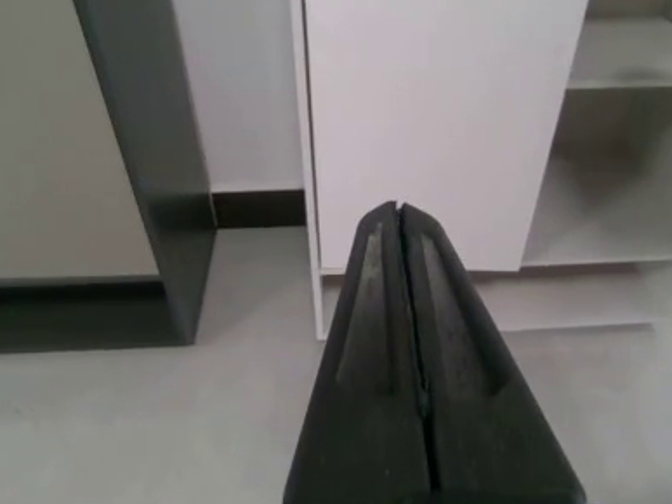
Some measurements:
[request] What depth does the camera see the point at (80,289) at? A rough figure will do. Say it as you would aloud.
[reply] Seventy-nine centimetres
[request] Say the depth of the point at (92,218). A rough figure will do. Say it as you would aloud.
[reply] Sixty-two centimetres
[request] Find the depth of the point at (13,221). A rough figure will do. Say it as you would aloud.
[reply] Sixty-two centimetres
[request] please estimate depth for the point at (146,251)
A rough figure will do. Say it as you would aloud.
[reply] Sixty-five centimetres
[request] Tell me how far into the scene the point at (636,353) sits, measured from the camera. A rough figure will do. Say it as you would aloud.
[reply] Seventy-five centimetres
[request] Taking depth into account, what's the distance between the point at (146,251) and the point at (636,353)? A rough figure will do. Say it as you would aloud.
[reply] Sixty-four centimetres
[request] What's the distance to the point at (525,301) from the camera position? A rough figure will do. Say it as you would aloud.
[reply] Seventy-nine centimetres
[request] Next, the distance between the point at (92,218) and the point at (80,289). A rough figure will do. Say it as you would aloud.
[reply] Twenty-two centimetres
